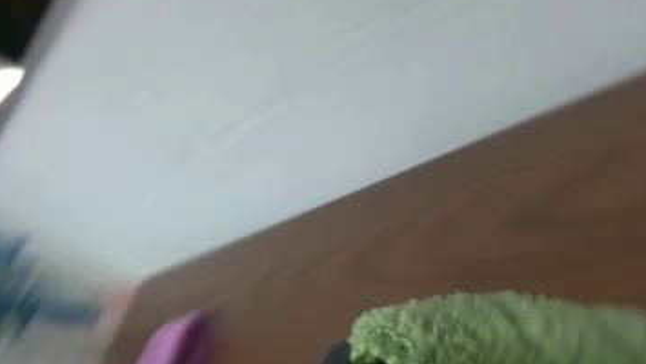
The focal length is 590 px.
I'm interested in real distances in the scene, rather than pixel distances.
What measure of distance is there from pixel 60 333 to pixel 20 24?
73.5 centimetres

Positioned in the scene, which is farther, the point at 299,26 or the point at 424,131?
the point at 424,131

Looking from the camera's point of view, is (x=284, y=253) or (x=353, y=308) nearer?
(x=353, y=308)

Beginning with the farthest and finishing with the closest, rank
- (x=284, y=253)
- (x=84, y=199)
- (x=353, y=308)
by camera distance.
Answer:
(x=84, y=199) → (x=284, y=253) → (x=353, y=308)

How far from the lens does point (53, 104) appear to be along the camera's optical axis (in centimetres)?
84.5

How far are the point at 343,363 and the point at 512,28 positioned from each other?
1.401ft

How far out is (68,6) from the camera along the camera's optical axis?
66.0 centimetres

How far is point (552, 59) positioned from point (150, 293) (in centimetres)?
86.9

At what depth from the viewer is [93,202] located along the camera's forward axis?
3.542 feet

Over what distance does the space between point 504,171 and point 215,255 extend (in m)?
0.557

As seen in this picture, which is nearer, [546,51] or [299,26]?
[546,51]

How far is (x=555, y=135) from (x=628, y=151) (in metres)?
0.074

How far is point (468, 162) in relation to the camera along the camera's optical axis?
0.545m

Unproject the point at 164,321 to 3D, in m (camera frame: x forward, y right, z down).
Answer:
(0.965, -0.252, 0.222)

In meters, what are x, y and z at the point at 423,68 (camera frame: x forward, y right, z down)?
(0.525, 0.091, -0.102)

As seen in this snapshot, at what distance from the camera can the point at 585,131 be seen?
1.462ft

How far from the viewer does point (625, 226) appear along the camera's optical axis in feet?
1.226

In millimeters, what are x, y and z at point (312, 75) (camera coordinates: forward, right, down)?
(591, -10, -107)

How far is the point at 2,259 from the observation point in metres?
1.269

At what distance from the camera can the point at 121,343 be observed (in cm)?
108.4

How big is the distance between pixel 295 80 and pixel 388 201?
0.158 metres

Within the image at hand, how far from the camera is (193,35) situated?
609 millimetres

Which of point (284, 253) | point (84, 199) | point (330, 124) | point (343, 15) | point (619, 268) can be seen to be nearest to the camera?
point (619, 268)
